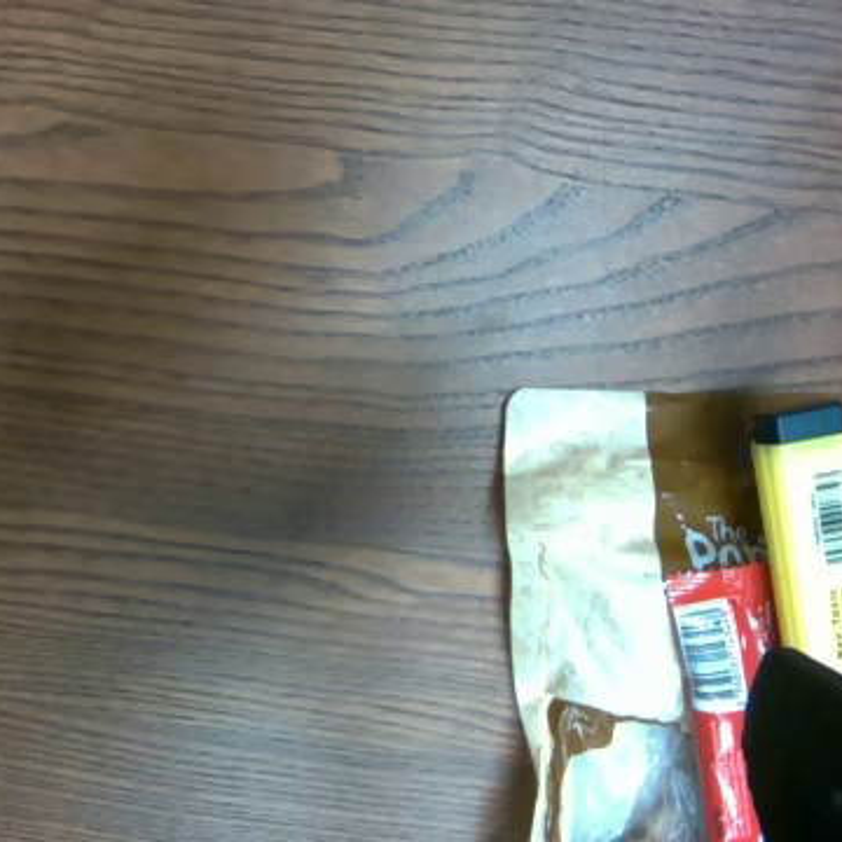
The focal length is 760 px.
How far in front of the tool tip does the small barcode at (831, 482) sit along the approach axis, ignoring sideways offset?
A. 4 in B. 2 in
A. 4 in
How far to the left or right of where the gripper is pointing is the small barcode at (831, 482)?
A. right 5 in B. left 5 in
A. right 5 in
